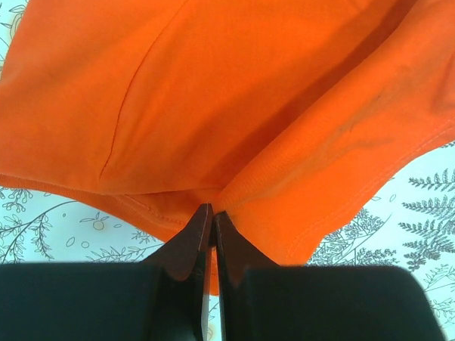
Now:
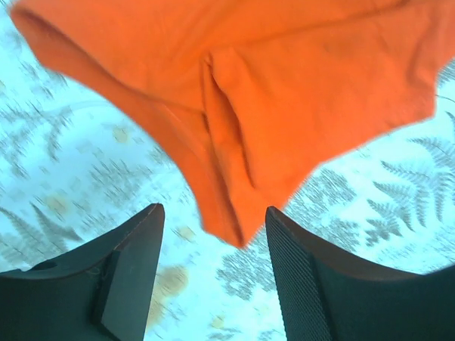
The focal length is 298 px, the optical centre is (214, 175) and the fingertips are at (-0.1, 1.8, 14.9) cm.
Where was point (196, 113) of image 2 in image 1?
[159, 193]
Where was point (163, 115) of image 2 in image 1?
[126, 205]
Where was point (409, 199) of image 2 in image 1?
out of view
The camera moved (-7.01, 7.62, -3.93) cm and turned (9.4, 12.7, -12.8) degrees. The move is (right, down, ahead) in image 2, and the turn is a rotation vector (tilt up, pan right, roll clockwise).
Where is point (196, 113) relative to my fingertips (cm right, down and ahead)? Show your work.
In image 1: (159, 193)
Lens distortion: small
With the camera's turn undone = (159, 193) rotated by (-9.4, -12.7, 12.8) degrees = (76, 224)
Shift in x = 76 - 196 = -120 px
Pixels from centre = 76 - 214 = -138 px
Depth = (focal length * move right - pixels from centre * move ahead) / shift = (298 * (-7.01) - (-138) * (-3.93)) / (-120) = (-2088.98 - 542.34) / (-120) = -2631.32 / (-120) = 21.9 cm
Right of the camera = (x - centre x) * depth / focal length = (196 - 214) * 21.9 / 298 = -1.3 cm
Down from the camera = (y - centre y) * depth / focal length = (113 - 175) * 21.9 / 298 = -4.6 cm
Offset = (right, down, depth) - fingertips = (-1.3, -4.6, 21.9) - (-0.1, 1.8, 14.9) = (-1.2, -6.4, 7.0) cm
Would the fingertips close on that exact spot? no
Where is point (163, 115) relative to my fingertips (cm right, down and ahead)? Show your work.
In image 1: (126, 205)
Lens distortion: small
With the camera's turn undone = (126, 205) rotated by (-9.4, -12.7, 12.8) degrees = (33, 230)
Shift in x = 33 - 163 = -130 px
Pixels from centre = 33 - 214 = -181 px
Depth = (focal length * move right - pixels from centre * move ahead) / shift = (298 * (-7.01) - (-181) * (-3.93)) / (-130) = (-2088.98 - 711.33) / (-130) = -2800.31 / (-130) = 21.5 cm
Right of the camera = (x - centre x) * depth / focal length = (163 - 214) * 21.5 / 298 = -3.7 cm
Down from the camera = (y - centre y) * depth / focal length = (115 - 175) * 21.5 / 298 = -4.3 cm
Offset = (right, down, depth) - fingertips = (-3.7, -4.3, 21.5) - (-0.1, 1.8, 14.9) = (-3.6, -6.1, 6.6) cm
Would the fingertips close on that exact spot? no
